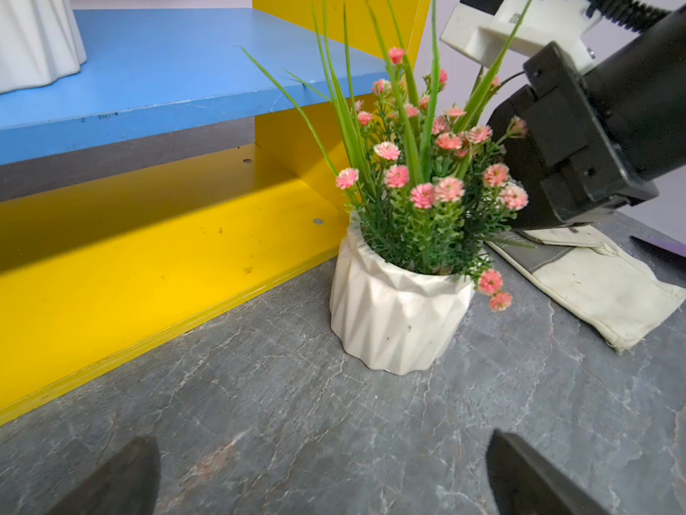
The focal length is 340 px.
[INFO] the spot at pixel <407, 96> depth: 17.3 cm
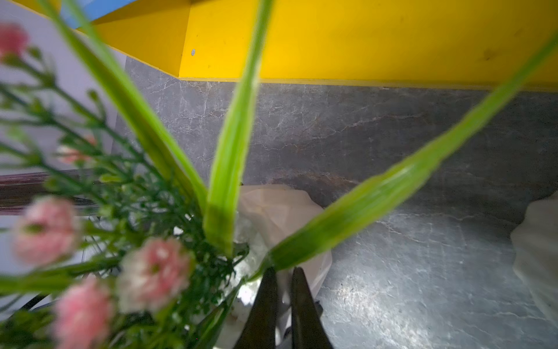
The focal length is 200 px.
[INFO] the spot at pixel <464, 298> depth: 13.2 cm
